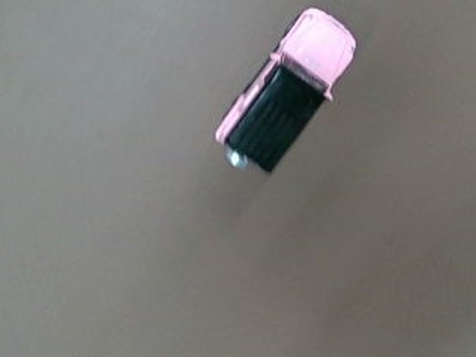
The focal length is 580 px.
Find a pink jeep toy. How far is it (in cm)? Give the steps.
Position in the image: (283, 98)
Edges: (234, 166), (339, 23)
Size in pixels = sqrt((339 - 234)^2 + (166 - 23)^2) = 177 px
True size ≈ 13.4 cm
Distance = focal length * true size / size in pixels = 580 * 13.4 / 177 = 43.9 cm
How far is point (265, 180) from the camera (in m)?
0.48
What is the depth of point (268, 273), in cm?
49.3
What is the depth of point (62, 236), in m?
0.46
